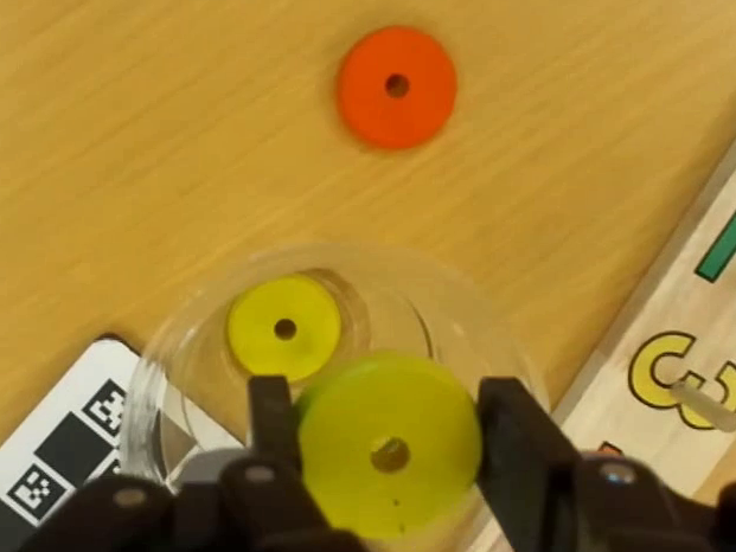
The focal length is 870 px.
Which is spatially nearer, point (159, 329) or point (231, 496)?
point (231, 496)

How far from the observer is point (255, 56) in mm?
279

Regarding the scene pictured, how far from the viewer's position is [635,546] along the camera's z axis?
0.348ft

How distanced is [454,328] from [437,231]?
3.3cm

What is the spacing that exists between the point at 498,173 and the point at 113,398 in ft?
0.488

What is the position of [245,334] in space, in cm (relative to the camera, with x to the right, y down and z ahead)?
(-4.0, 1.9, 28.5)

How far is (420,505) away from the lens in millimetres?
168

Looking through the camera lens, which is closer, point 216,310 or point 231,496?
point 231,496

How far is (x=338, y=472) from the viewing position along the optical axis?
0.541 ft

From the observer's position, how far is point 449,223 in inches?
11.75

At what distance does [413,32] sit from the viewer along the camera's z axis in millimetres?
276

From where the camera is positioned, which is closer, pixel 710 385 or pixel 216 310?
pixel 216 310

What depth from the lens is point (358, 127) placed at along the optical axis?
27.9 cm

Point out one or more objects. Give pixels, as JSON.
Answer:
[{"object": "upright clear plastic cup", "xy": [465, 326]}]

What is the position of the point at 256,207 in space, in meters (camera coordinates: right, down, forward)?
(-0.037, -0.023, 0.288)

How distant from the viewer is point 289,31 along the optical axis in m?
0.279

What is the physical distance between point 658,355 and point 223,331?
0.144 m

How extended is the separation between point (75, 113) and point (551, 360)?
0.181m
